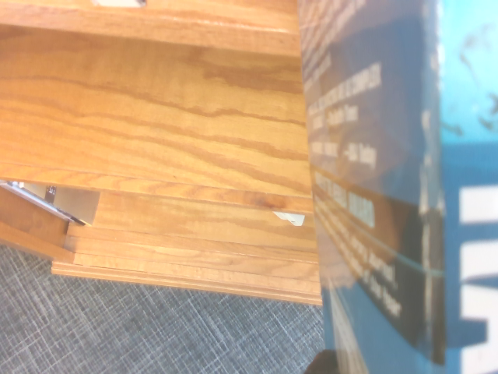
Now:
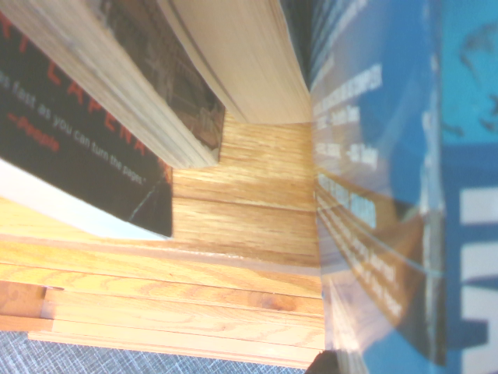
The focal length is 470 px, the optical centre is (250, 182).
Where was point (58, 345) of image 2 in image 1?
[79, 282]
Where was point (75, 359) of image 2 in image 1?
[95, 295]
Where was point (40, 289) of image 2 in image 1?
[63, 223]
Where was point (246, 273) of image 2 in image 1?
[241, 176]
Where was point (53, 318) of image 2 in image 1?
[74, 251]
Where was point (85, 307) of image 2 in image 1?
[104, 242]
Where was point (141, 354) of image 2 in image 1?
[156, 290]
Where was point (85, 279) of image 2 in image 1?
[99, 179]
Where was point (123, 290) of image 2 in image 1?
[132, 189]
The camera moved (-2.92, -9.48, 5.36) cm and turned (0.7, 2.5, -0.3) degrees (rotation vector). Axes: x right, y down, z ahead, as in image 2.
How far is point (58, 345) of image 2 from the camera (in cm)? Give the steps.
Same point in image 1: (79, 282)
Lens distortion: small
Corrected for the turn = (79, 282) rotated by (-0.7, -2.5, 0.3) degrees = (54, 289)
Parallax in y = 289 - 345 = -56 px
Pixels from centre = 289 - 182 = 107 px
Depth = (focal length * move down - pixels from centre * move ahead) / parallax = (470 * (-9.48) - 107 * 5.36) / (-56) = (-4455.6 - 573.52) / (-56) = -5029.12 / (-56) = 89.8 cm
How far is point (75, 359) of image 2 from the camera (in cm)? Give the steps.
Same point in image 1: (95, 295)
Lens distortion: small
Corrected for the turn = (95, 295) rotated by (-0.7, -2.5, 0.3) degrees = (71, 302)
Parallax in y = 302 - 359 = -57 px
Pixels from centre = 302 - 182 = 120 px
Depth = (focal length * move down - pixels from centre * move ahead) / parallax = (470 * (-9.48) - 120 * 5.36) / (-57) = (-4455.6 - 643.2) / (-57) = -5098.8 / (-57) = 89.5 cm
